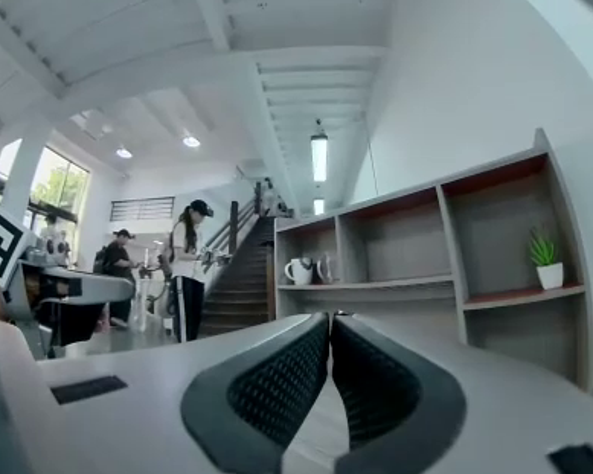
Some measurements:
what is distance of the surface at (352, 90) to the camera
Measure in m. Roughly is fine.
The camera is 2.06 m from the surface at (352, 90).
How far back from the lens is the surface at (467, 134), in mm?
698 mm from the camera.
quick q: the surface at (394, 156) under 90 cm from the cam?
no
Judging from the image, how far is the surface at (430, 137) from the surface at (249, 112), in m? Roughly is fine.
Roughly 1.78 m.
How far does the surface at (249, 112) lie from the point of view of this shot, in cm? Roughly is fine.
Somewhere near 210 cm.
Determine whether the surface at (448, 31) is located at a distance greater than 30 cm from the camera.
yes
